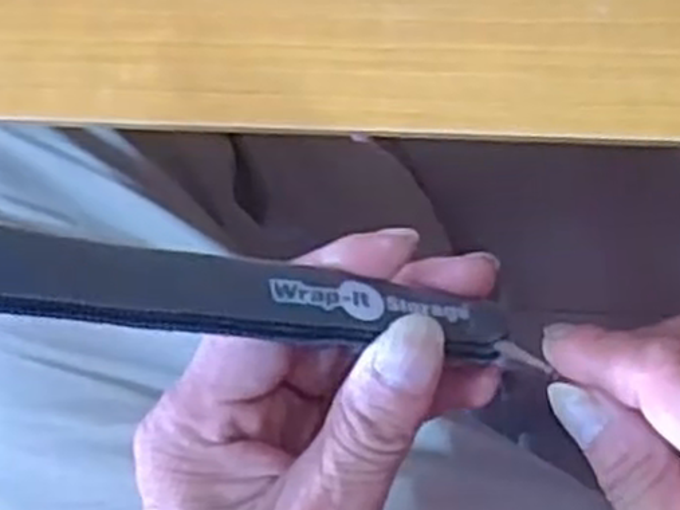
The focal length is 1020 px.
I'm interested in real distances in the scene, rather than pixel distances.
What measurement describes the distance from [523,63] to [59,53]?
143 millimetres

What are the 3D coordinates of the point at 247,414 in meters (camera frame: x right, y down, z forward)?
(-0.023, 0.040, 0.272)

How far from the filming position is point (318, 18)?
1.000 feet

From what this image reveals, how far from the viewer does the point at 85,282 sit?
0.787 ft

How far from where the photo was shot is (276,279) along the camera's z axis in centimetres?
25.9

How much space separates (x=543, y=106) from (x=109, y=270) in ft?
0.418

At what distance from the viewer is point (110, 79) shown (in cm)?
31.7

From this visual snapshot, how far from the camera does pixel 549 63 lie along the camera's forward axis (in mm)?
285

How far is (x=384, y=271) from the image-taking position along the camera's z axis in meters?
0.270

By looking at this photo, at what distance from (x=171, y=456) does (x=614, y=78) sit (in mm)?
156

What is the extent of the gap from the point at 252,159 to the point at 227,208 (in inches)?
2.82

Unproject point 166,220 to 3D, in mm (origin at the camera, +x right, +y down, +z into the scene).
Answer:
(-63, -13, 390)

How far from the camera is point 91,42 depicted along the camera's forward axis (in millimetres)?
322

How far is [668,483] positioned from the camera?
9.91 inches

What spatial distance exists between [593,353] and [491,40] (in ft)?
0.313

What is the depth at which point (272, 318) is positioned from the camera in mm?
255

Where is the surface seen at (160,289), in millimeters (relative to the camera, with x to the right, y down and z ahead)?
(-41, 7, 245)

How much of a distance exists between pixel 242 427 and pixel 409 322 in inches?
2.06
